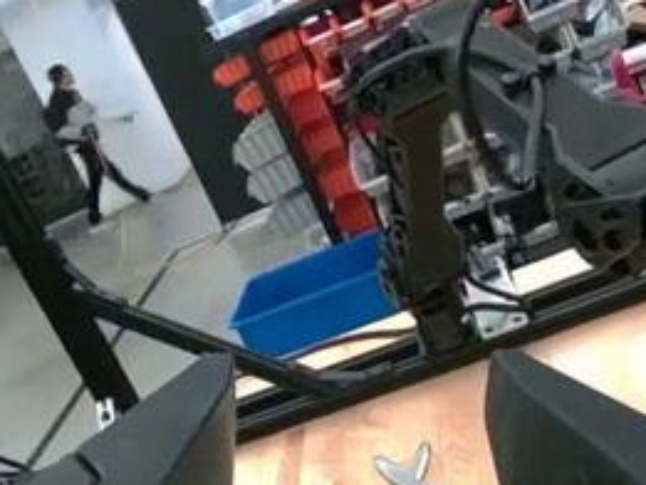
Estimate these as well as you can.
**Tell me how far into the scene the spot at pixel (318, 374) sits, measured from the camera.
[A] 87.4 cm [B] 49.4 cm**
A

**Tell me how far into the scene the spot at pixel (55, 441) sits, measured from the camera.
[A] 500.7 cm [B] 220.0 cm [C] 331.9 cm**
C

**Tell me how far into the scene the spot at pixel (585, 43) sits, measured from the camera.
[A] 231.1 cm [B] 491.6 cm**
A

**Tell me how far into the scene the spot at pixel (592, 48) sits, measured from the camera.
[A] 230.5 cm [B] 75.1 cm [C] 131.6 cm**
A

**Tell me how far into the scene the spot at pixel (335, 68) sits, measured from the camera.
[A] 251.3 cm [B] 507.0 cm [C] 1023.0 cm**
A

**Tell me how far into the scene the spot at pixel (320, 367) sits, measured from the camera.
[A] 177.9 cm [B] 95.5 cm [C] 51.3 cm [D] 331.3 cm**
B

